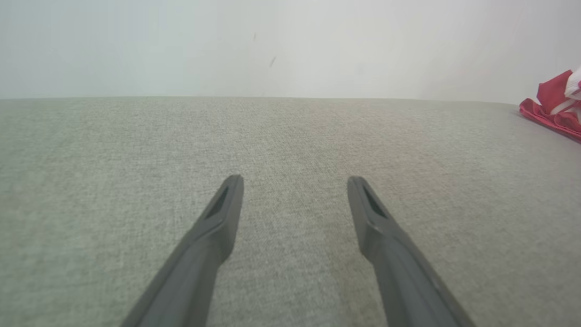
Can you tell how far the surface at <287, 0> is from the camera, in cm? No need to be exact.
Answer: 42
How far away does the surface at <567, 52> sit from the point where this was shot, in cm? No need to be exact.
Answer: 74
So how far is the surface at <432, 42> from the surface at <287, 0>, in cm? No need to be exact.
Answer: 34
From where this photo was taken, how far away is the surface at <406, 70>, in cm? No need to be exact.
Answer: 58
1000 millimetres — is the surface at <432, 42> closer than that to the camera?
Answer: Yep.
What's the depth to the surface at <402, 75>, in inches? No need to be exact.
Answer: 23
